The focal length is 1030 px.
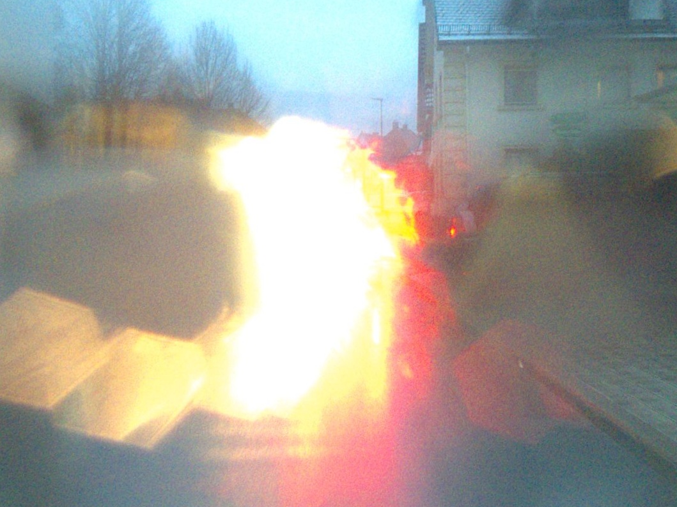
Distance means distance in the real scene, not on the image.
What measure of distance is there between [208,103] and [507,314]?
51.8 metres

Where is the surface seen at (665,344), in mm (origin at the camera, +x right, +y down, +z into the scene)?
(3422, 910, 10705)

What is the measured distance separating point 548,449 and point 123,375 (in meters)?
24.7

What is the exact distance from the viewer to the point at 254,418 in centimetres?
755

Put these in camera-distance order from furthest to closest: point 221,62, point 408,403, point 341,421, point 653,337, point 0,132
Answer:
point 221,62
point 0,132
point 653,337
point 408,403
point 341,421

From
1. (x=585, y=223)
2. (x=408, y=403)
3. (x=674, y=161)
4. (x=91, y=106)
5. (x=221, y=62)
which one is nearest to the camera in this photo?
(x=408, y=403)

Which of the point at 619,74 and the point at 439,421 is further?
the point at 619,74

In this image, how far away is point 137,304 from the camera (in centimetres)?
2990

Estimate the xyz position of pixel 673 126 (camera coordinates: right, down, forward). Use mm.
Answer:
(11083, -3994, 33532)

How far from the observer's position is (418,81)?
41.6 m

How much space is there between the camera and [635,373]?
30.0 ft

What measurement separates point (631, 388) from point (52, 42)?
20.3m

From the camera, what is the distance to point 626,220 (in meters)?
14.7

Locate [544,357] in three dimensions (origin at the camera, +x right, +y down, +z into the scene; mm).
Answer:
(2052, 990, 10232)

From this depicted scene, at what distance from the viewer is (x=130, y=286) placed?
1186 inches

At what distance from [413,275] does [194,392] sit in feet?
43.6

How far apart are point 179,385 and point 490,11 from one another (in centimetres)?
2812

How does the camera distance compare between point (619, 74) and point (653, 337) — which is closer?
point (653, 337)

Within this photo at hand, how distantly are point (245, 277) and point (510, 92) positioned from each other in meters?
14.5

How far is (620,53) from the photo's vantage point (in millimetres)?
33490

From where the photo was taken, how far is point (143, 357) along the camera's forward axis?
1183 inches

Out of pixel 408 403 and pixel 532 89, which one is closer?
pixel 408 403

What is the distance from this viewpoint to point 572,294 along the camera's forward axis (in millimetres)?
14507
